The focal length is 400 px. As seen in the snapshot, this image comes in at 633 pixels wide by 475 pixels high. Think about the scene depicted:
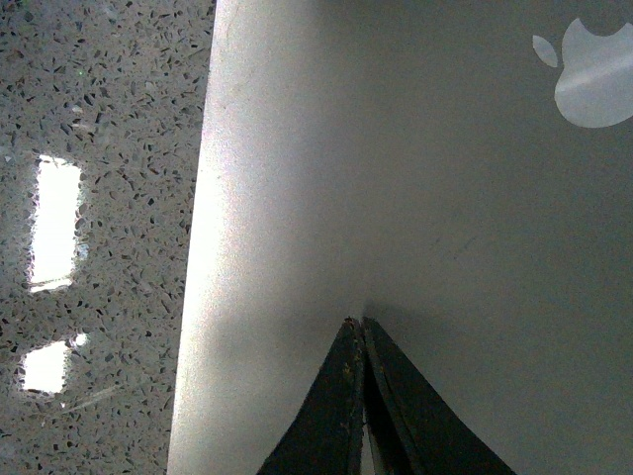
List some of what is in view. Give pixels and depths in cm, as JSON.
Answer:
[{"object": "lid", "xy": [445, 198], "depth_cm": 10.4}, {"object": "laptop", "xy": [316, 198], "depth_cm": 10.3}]

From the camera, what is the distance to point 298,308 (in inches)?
4.19

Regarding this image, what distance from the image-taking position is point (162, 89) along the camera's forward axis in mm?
116

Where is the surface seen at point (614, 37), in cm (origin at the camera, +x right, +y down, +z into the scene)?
(8.1, -5.6, 10.6)

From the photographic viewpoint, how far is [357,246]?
0.104 m

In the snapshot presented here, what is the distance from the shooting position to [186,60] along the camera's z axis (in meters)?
0.115

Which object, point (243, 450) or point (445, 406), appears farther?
point (243, 450)

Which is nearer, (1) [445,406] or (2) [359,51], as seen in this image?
(1) [445,406]

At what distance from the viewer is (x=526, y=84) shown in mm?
104

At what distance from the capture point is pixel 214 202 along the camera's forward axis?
0.364 ft

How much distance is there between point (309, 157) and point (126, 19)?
0.231ft

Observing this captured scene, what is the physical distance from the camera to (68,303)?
0.121m

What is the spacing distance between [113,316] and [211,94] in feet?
0.241

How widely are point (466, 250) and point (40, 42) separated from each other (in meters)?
0.135

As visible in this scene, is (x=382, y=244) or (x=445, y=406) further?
(x=382, y=244)

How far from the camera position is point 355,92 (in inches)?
3.95

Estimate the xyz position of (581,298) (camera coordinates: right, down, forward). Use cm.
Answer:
(7.5, 1.6, 11.1)

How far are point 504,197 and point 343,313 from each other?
5.4 cm
